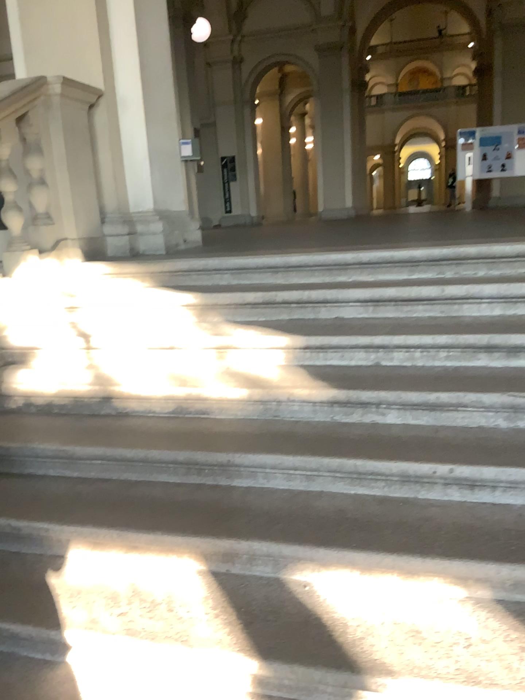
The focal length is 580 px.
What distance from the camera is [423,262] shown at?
2807 millimetres

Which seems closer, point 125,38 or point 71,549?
point 71,549

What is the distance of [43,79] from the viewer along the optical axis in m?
3.20

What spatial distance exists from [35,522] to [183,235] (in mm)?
2501

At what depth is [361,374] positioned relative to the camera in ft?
7.61

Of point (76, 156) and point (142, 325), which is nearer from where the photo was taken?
point (142, 325)

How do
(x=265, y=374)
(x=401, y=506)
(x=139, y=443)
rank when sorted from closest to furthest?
(x=401, y=506) → (x=139, y=443) → (x=265, y=374)

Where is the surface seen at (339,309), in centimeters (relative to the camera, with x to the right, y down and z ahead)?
(36, -15, 271)

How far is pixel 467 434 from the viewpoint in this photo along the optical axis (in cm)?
203

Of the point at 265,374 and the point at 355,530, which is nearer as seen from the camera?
the point at 355,530

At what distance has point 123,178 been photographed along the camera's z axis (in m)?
3.82

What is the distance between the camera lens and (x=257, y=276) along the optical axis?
2.94 meters

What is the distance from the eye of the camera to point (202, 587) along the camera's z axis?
1.75m

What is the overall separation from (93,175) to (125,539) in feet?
8.32

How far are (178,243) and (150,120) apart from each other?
0.82m

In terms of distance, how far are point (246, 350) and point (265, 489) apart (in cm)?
73

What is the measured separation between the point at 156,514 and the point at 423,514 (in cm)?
87

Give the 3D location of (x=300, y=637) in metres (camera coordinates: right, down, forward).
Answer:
(0.10, 0.78, 1.54)

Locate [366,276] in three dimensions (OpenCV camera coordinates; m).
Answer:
(0.50, -0.32, 2.80)

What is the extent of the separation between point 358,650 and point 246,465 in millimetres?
745

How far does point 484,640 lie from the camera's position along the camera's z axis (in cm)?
150

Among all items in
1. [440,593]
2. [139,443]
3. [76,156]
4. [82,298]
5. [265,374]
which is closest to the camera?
[440,593]

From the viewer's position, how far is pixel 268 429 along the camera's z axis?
220cm
